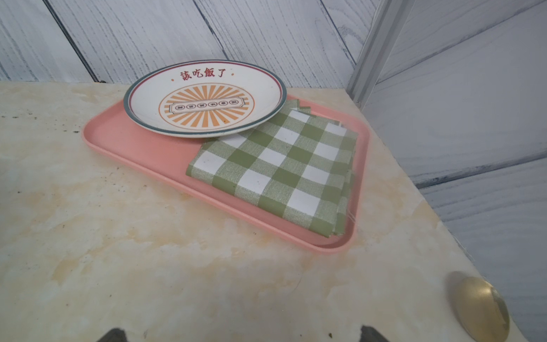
What margin of depth does the spot at (403, 107) have over the spot at (52, 330) (meters)?
Answer:
0.271 m farther.
Which lies at the greater depth: the spot at (349, 254) or the spot at (351, 154)?
Answer:
The spot at (351, 154) is the more distant one.
How far into the scene is the spot at (69, 40), counting from the camera (meters)?
Answer:
Estimated at 0.316 m.
which one is more distant the spot at (295, 200) or the spot at (48, 75)
Answer:
Probably the spot at (48, 75).
Any idea how far the spot at (295, 200) is from the spot at (403, 107) (meters)?
Answer:
0.278 m
In three-dimensional space, how far apart are the spot at (349, 254) and the spot at (52, 330) (meters)?
Answer:
The distance is about 0.229 m.
How far is the spot at (69, 40) away from the spot at (351, 154) (meters)?
Answer:
The distance is about 0.406 m.
